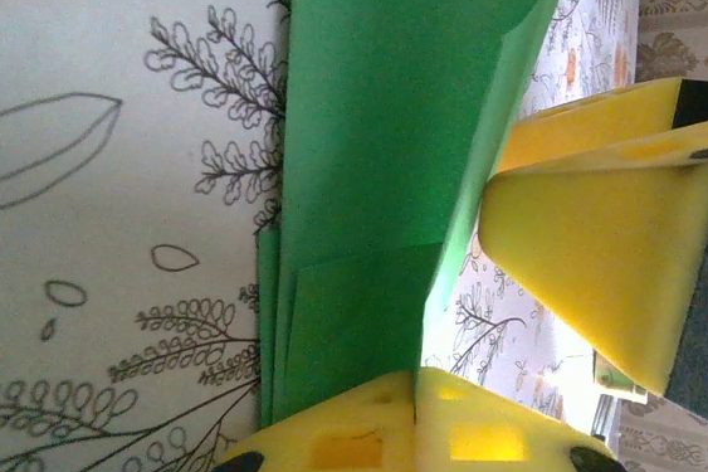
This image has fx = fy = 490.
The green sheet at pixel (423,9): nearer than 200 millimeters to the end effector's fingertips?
yes

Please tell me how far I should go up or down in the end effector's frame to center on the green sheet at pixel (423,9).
up 66 millimeters

